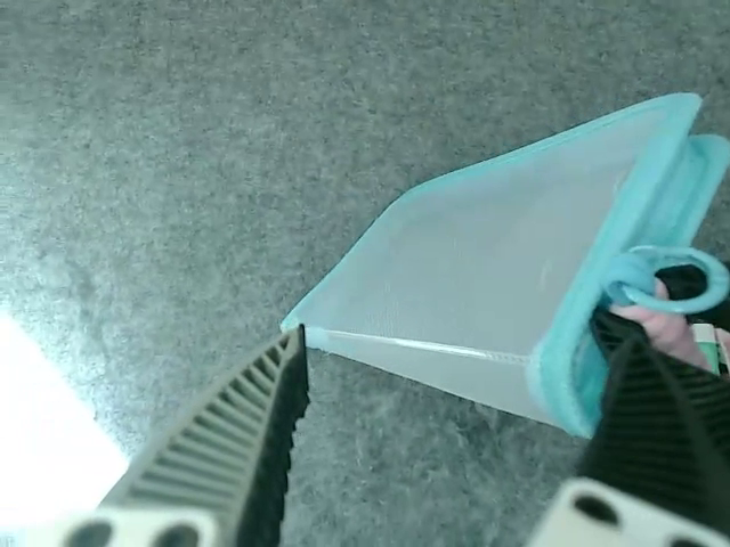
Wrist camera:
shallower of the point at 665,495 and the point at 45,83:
the point at 665,495
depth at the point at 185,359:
12.2 inches
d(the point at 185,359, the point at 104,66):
8.1 inches
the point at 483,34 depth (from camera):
13.9 inches
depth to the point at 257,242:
12.8 inches
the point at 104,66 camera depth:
13.7 inches
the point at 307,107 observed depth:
13.5 inches
